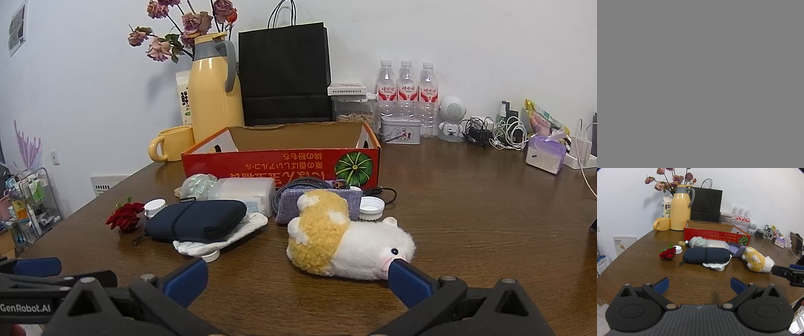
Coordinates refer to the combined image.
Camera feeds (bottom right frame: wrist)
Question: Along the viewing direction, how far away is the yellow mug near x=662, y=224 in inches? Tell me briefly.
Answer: 21.9 in from the camera.

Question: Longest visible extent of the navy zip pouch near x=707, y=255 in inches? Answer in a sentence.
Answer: I make the navy zip pouch near x=707, y=255 about 5.5 in.

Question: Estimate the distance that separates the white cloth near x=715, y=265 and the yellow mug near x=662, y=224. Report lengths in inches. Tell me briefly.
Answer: roughly 18.1 in

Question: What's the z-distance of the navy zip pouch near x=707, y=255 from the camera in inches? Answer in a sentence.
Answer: That's 10.8 in.

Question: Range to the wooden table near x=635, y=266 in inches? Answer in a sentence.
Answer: The depth is 9.6 in.

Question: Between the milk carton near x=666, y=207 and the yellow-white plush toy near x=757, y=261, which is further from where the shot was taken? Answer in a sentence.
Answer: I think the milk carton.

